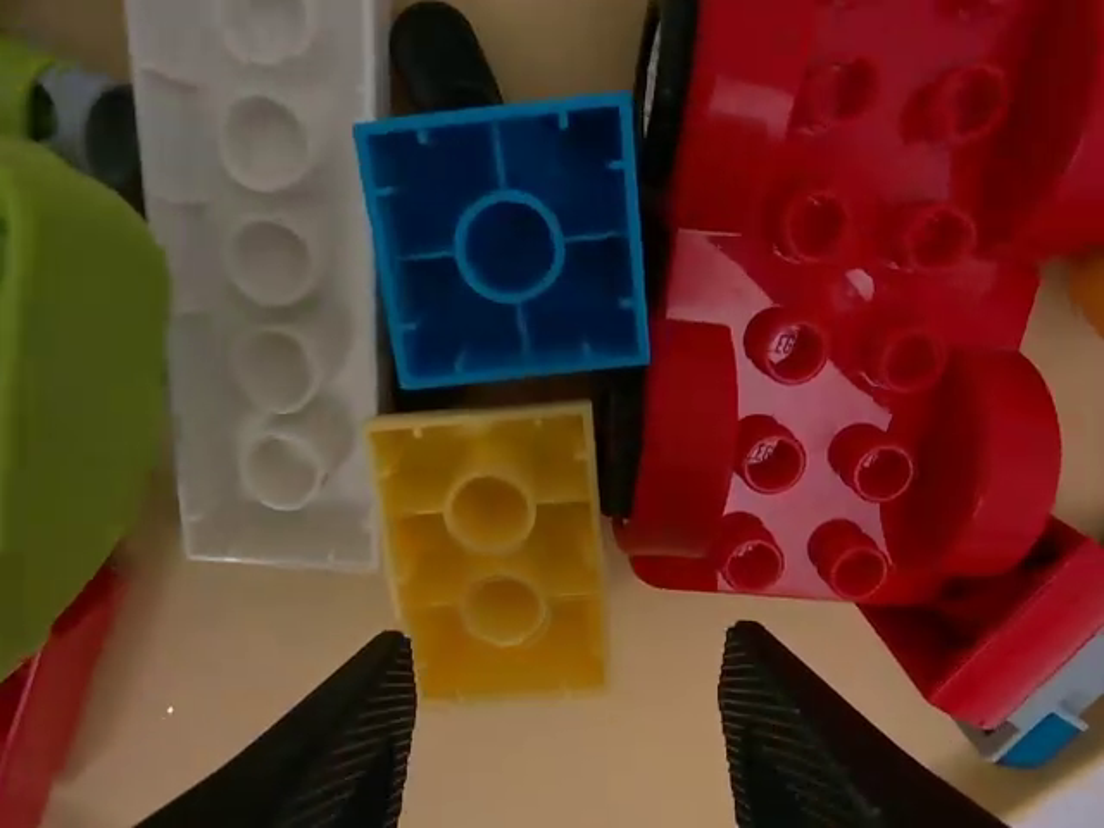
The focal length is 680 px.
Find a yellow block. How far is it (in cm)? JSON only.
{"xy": [504, 556], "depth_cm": 9.9}
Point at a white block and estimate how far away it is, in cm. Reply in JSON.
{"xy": [225, 516], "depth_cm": 11.1}
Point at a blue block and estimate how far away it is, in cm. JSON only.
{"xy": [595, 337], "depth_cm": 8.9}
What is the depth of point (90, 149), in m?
0.097
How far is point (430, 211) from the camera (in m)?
0.086
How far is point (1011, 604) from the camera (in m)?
0.102
